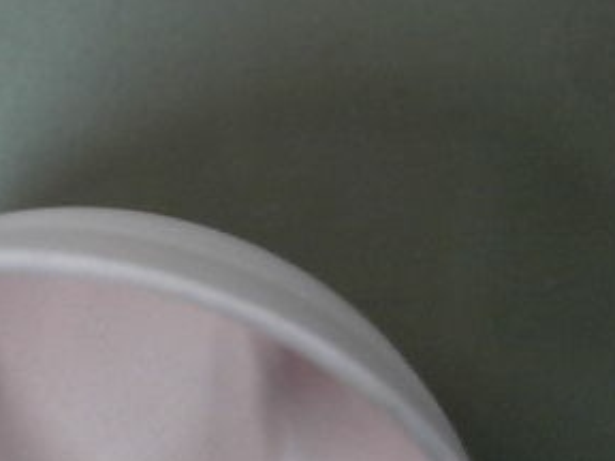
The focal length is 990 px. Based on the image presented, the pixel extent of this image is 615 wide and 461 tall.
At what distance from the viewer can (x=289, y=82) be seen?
0.513ft

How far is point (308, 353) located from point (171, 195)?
51 millimetres

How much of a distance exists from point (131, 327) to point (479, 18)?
0.08 meters

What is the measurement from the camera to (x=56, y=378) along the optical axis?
0.17 metres

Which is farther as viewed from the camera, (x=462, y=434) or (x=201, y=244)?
(x=462, y=434)

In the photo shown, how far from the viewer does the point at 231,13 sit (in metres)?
0.15

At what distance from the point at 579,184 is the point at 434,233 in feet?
0.08

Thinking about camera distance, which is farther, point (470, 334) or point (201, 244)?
point (470, 334)

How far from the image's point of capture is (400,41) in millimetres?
153

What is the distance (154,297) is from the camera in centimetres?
16.6

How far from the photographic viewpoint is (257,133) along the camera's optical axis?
0.525ft

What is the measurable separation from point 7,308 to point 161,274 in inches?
1.92

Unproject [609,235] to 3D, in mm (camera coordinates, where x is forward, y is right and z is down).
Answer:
(163, 50, 1)

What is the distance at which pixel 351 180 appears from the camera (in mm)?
162

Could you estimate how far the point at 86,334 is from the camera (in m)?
0.17

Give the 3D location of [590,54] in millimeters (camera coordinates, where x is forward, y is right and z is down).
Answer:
(152, 43, -27)

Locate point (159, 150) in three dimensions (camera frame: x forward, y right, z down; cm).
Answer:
(16.2, -2.4, -1.3)

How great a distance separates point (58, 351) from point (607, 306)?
9.4cm

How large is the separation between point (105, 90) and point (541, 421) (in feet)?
0.31

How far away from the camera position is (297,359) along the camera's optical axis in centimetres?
16.7
